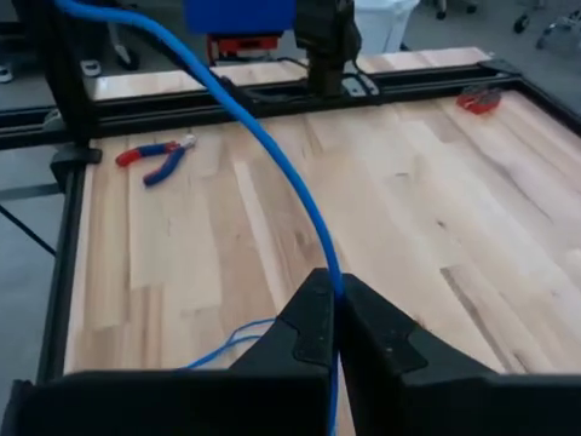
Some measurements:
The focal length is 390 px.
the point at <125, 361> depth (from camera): 13 inches
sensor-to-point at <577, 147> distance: 23 inches
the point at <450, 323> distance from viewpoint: 14 inches
